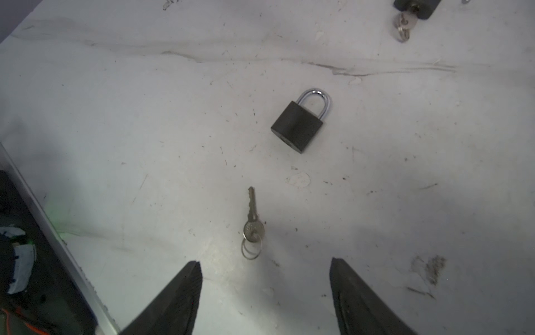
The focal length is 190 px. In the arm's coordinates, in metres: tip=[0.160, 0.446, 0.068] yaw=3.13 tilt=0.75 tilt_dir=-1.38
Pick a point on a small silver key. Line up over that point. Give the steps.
Small silver key: at (253, 228)
Spot straight below the gripper: (274, 251)
Error right in the image ≈ -0.015 m
Error up in the image ≈ 0.016 m
Image right, in the arm's axes = (cos(yaw), sin(yaw)) = (cos(3.13), sin(3.13)) = (-1.000, 0.012)
Image up, in the arm's axes = (-sin(yaw), cos(yaw)) = (-0.012, -1.000)
Move = error right × image right + error up × image up = -0.015 × (-1.000, 0.012) + 0.016 × (-0.012, -1.000) = (0.015, -0.016) m
Target = tip + move = (0.160, 0.446) + (0.015, -0.016) = (0.175, 0.430) m
Distance to move = √(0.015² + (-0.016)²) = 0.022 m
Lined up to begin with (within 0.02 m)? 0.022 ≥ 0.02, so no
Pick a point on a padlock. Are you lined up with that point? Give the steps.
Padlock: at (296, 126)
Spot straight below the gripper: (274, 251)
Error right in the image ≈ 0.021 m
Error up in the image ≈ 0.088 m
Image right, in the arm's axes = (cos(yaw), sin(yaw)) = (cos(3.13), sin(3.13)) = (-1.000, 0.012)
Image up, in the arm's axes = (-sin(yaw), cos(yaw)) = (-0.012, -1.000)
Move = error right × image right + error up × image up = 0.021 × (-1.000, 0.012) + 0.088 × (-0.012, -1.000) = (-0.022, -0.088) m
Target = tip + move = (0.160, 0.446) + (-0.022, -0.088) = (0.138, 0.358) m
Distance to move = √((-0.022)² + (-0.088)²) = 0.091 m
Lined up (within 0.02 m)? 0.091 ≥ 0.02, so no
